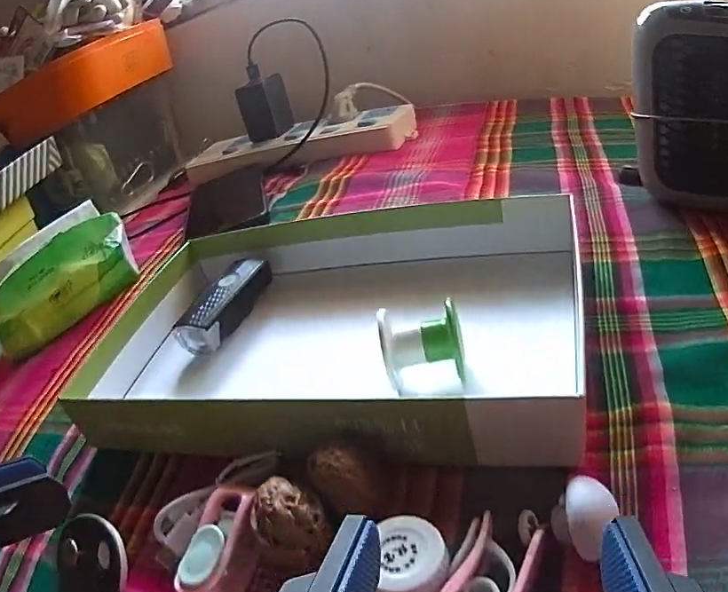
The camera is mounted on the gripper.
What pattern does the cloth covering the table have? It has a bright plaid pattern with pink, green and multicoloured stripes.
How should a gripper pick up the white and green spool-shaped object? Grip it gently around its narrow middle, between the two wider ends, and lift it straight up.
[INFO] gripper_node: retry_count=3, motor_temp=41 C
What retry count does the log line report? 3 retries
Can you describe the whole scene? An open, shallow box with a white inside sits on a colourful plaid cloth, holding a black light-like device and a white and green spool-shaped object. Behind it are a power strip with a black adapter plugged in and a dark grey device, with a container with an orange top and a green packet on the left. Walnut-like brown objects and other small items lie in front of the box, near the blue and black gripper parts.
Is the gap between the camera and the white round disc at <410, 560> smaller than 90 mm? no
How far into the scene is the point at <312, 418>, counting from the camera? 189 mm
